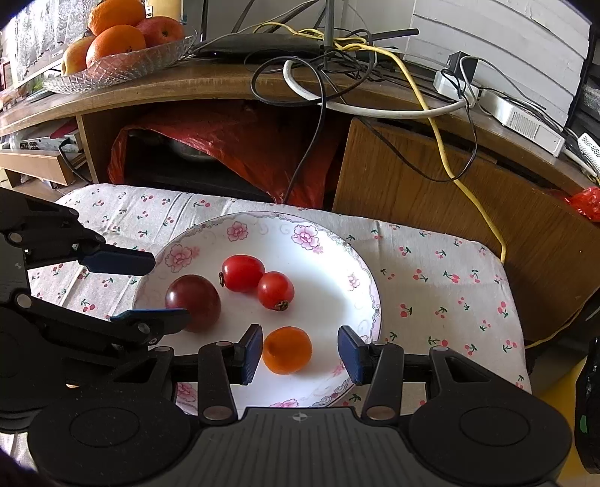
- nearer the camera? the white plate seen at x=360, y=285 or the cherry-print cloth seen at x=431, y=277
- The white plate
- In terms of distance from the camera, by what margin does point x=365, y=172 exceed point x=191, y=294?
- 96 millimetres
- How far is point x=398, y=442 from me, looking through this camera?
- 45 millimetres
- Range to point x=221, y=47?
- 296 millimetres
- i need the depth for point x=431, y=234
- 276 millimetres
- Who's farther from the camera here, point x=134, y=132 or point x=353, y=197?
- Point x=134, y=132
- In three-dimensional space, how far apart are the cherry-print cloth seen at x=431, y=277 and the white plate seen at x=360, y=285?
- 87 millimetres
- Compute the norm of the vector from point x=221, y=47 to point x=191, y=294.
- 354 millimetres
